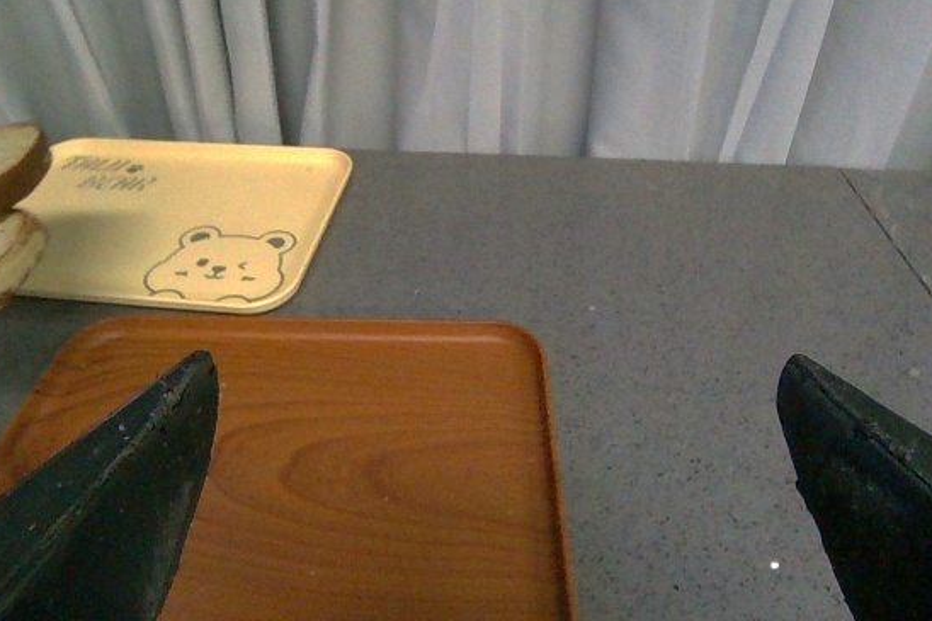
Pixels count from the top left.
Distance from the fingertips to the brown wooden tray near x=325, y=467: 11.8 inches.
